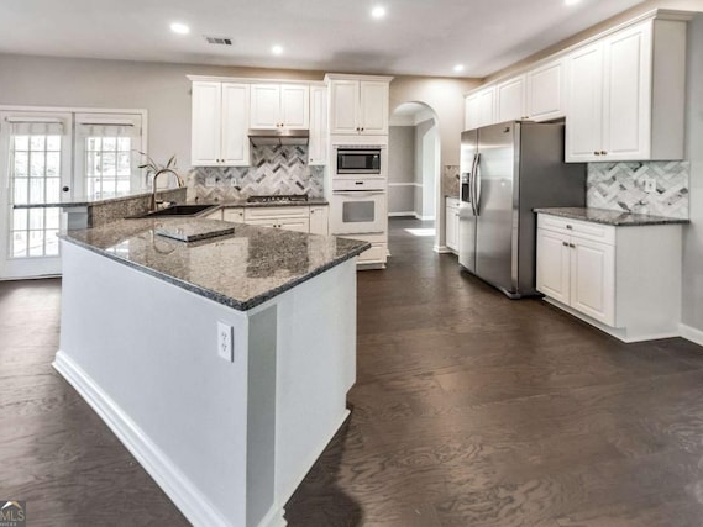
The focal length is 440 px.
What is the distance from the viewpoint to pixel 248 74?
5788mm

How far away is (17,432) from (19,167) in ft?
14.4

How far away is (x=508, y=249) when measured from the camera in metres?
4.55

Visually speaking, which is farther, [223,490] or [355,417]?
[355,417]

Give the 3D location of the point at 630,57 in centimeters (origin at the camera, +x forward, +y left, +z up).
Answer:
(344, -213, 157)

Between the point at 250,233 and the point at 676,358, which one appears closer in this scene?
the point at 250,233

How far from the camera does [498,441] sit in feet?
6.83

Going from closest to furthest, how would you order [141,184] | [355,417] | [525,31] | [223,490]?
[223,490], [355,417], [525,31], [141,184]

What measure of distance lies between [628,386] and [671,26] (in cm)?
263

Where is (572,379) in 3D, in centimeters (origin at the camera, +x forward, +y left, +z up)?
(274, -135, -71)

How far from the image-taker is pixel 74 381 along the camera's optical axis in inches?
100

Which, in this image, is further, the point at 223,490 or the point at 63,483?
the point at 63,483

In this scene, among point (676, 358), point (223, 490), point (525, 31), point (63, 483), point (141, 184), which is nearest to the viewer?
point (223, 490)

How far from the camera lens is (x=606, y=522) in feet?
5.18

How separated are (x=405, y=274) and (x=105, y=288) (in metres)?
3.88

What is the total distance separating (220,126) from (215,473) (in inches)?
188

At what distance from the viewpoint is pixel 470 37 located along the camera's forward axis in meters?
4.70

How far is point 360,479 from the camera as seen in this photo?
1798 millimetres

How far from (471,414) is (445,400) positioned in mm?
179

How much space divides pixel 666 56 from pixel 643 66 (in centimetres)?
16

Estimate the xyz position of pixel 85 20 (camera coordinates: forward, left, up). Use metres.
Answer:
(4.06, 2.46, 2.25)

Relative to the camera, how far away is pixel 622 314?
3.40 metres

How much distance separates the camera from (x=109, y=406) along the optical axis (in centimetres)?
218
